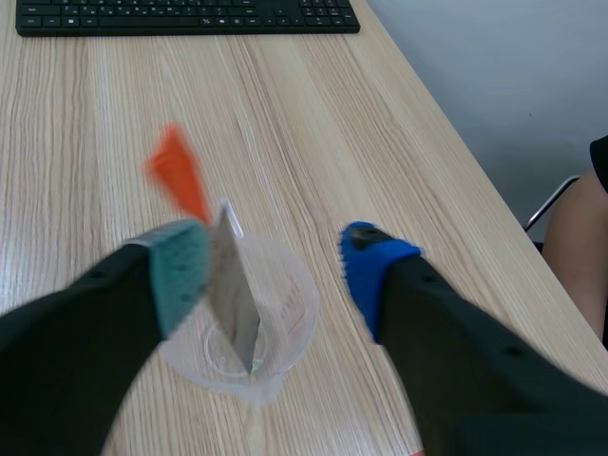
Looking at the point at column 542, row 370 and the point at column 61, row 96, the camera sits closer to the point at column 542, row 370.
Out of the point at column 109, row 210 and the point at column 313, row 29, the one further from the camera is the point at column 313, row 29.
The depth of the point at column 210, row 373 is twenty-seven centimetres.
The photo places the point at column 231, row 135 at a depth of thirty-nine centimetres.
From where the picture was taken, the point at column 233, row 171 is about thirty-seven centimetres away.
